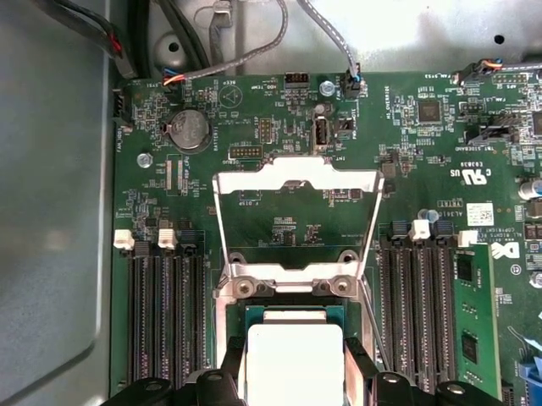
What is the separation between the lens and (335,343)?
5.63 inches

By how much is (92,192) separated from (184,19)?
0.372ft

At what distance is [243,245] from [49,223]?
0.08 metres

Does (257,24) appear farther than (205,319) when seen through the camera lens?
Yes

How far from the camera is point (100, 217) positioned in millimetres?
163

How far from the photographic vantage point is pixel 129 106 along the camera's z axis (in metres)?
0.17

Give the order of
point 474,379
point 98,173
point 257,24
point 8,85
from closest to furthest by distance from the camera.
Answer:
point 8,85 → point 474,379 → point 98,173 → point 257,24

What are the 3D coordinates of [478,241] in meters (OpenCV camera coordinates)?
(0.103, 0.017, 0.165)

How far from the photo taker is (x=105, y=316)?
163 mm

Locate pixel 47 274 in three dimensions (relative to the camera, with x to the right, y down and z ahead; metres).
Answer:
(-0.085, 0.025, 0.125)

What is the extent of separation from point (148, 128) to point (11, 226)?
0.275 feet

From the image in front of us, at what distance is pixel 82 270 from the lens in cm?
14.8

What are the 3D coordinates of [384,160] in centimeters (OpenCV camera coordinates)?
(5.7, -2.4, 17.0)

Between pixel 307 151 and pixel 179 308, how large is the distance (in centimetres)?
10.1

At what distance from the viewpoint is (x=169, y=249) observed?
0.510 feet

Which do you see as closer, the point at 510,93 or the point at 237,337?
the point at 237,337

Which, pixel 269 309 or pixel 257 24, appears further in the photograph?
pixel 257 24

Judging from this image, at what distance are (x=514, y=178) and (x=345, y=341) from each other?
11.9cm

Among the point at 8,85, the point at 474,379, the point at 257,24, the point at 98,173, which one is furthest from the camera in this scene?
the point at 257,24

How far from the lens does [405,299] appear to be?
160mm

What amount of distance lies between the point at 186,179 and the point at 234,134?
0.110ft

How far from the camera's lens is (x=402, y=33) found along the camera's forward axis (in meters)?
0.19

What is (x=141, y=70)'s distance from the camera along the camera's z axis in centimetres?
18.8
